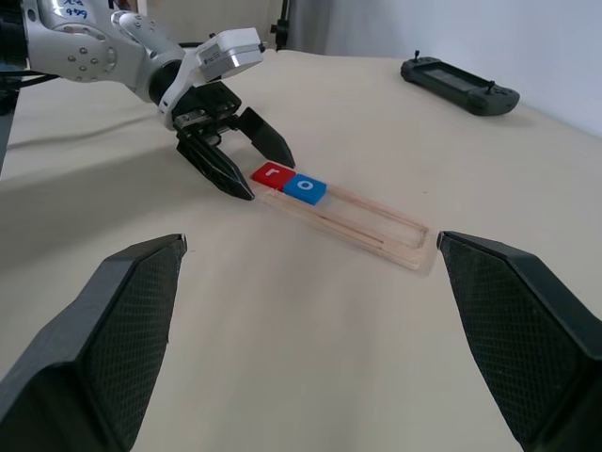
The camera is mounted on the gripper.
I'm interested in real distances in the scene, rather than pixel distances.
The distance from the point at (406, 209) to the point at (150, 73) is 26 centimetres.
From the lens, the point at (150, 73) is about 32 centimetres away.
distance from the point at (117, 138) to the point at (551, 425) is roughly 41 centimetres
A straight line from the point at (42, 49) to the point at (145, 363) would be 30 centimetres long.
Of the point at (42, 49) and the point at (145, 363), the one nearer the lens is the point at (145, 363).
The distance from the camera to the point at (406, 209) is 34 centimetres.
